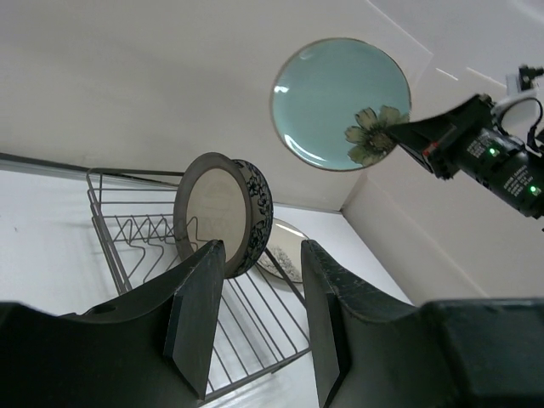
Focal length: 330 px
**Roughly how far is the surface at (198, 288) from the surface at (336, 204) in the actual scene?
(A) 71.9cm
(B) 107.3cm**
B

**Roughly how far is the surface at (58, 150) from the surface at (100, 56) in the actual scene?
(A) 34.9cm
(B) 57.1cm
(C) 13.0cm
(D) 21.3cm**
D

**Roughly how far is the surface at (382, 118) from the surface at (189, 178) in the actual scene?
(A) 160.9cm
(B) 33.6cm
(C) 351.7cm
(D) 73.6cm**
B

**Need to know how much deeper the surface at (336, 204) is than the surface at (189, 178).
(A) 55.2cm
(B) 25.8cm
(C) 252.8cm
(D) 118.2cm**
A

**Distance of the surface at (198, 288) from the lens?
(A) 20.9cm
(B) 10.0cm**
B

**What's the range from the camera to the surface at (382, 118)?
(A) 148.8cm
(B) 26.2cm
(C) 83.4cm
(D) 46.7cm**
D

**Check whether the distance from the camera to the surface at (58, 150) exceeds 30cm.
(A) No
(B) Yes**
B

